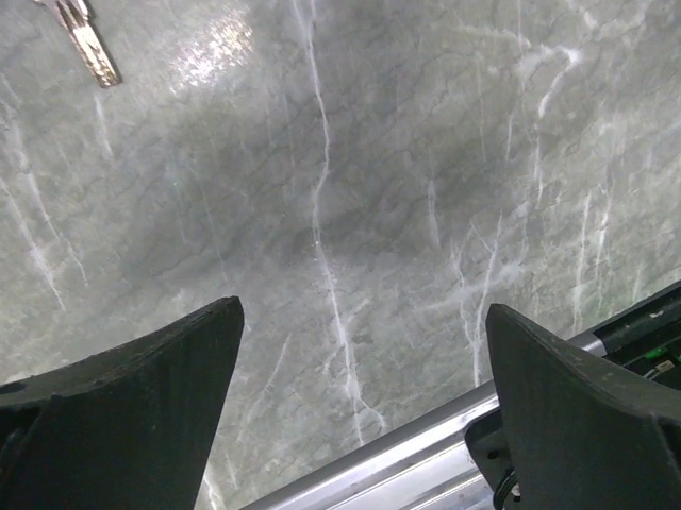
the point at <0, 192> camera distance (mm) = 160
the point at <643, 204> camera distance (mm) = 179
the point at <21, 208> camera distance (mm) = 162
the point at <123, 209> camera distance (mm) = 165
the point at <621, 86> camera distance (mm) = 159
